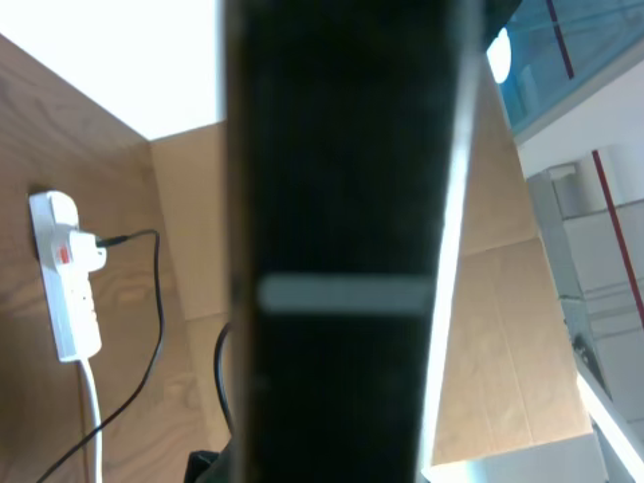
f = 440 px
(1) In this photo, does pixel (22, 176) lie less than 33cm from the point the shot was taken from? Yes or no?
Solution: No
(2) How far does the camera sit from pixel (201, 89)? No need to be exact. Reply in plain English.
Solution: 83cm or so.
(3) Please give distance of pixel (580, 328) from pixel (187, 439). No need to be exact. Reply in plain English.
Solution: approx 329cm
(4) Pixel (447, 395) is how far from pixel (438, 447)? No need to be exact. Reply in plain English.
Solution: Around 11cm, point to point.
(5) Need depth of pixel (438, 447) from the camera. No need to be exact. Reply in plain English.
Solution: About 91cm from the camera.
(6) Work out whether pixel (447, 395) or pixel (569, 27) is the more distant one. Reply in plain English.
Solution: It's pixel (569, 27).
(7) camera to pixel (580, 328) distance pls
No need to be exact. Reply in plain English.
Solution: 326cm or so.
